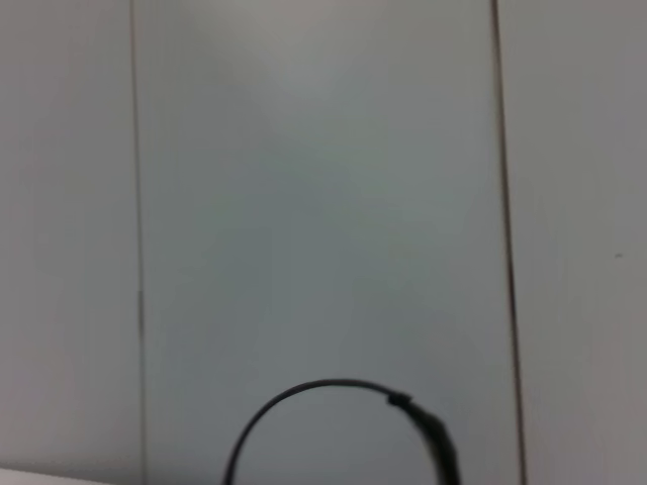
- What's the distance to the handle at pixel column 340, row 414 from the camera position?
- 548 mm
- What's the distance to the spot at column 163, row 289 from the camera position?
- 635 mm
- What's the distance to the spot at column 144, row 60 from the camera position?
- 644 mm
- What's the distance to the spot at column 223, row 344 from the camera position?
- 604 mm
